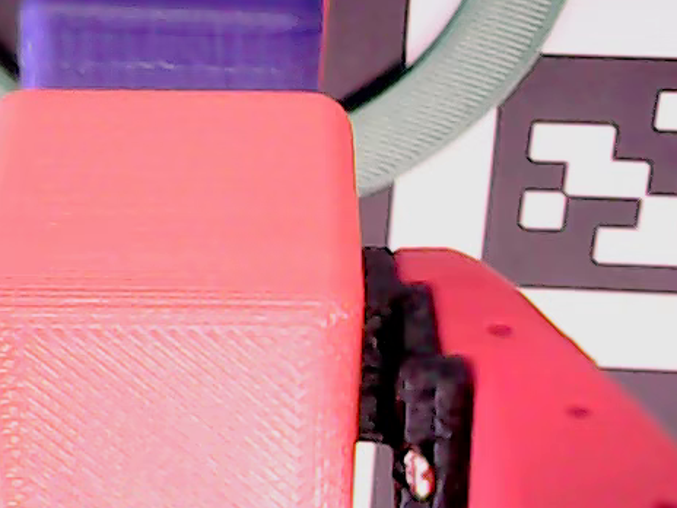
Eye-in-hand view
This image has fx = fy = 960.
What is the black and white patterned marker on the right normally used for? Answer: Helping cameras work out position
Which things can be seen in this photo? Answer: A coral block, a purple-blue object, a grey-green curved piece, a red gripper finger with black pads, and a black and white marker pattern.
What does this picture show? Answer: A close-up from a gripper camera shows a coral-coloured block beside a red gripper finger with black padding, with a purple-blue object and a green curved piece behind it on a black and white patterned surface.
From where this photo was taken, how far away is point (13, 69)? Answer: Around 10.7 cm
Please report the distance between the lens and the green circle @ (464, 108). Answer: Around 10.8 cm
